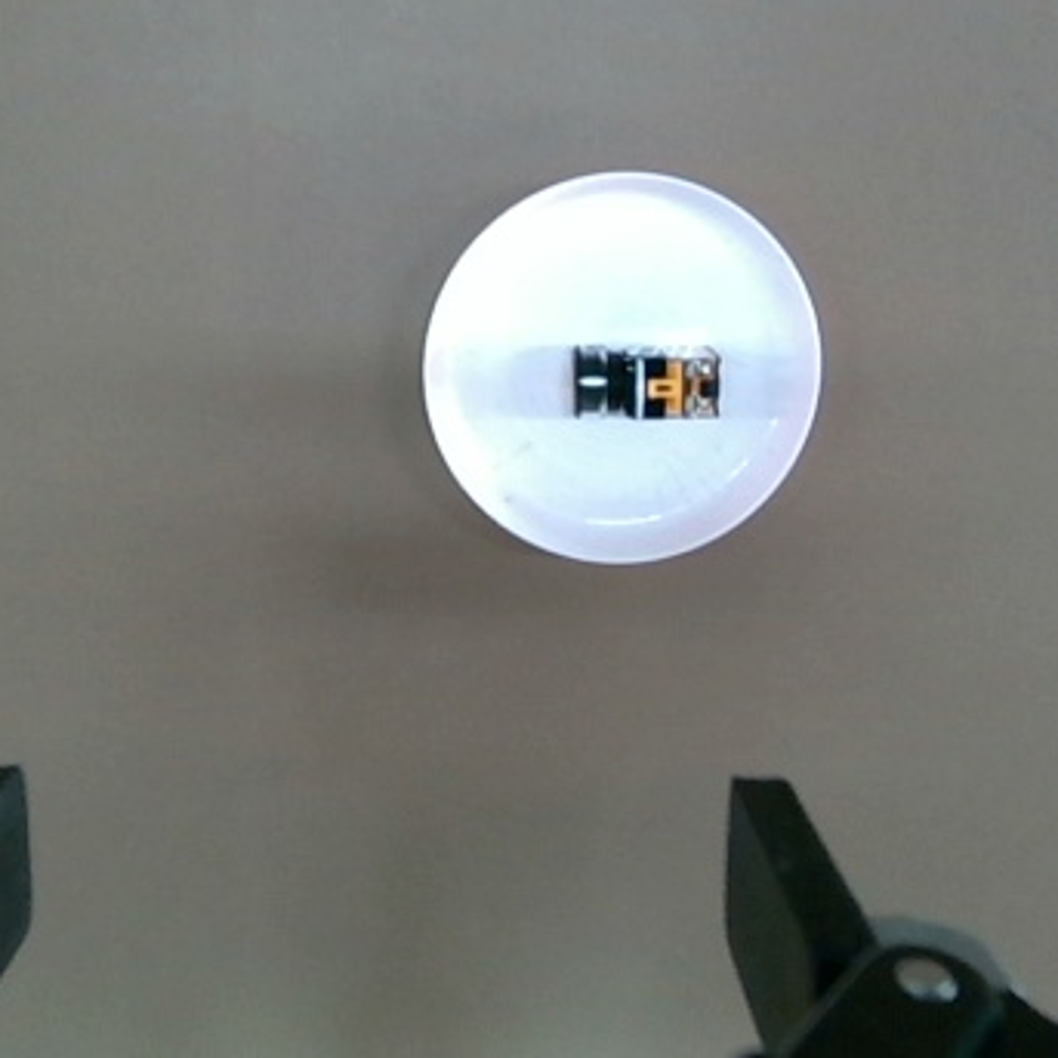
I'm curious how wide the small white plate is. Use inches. 7.3 in
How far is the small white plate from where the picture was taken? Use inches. 22.1 in
